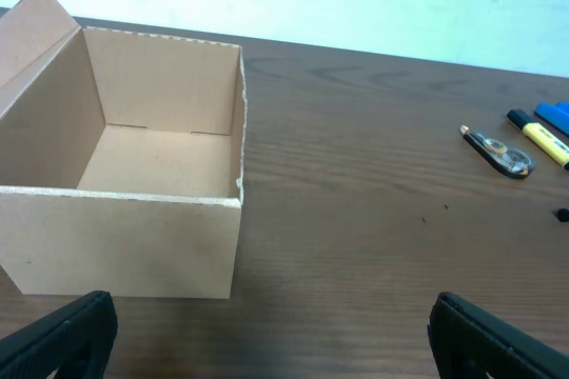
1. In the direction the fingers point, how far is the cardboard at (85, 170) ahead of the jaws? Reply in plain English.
21.1 cm.
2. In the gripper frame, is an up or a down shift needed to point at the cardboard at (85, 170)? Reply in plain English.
Shift down.
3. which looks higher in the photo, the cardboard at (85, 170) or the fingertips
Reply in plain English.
The cardboard at (85, 170) is higher in the photo.
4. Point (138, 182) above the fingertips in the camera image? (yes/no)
Yes.
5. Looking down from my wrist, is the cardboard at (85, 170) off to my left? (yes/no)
yes
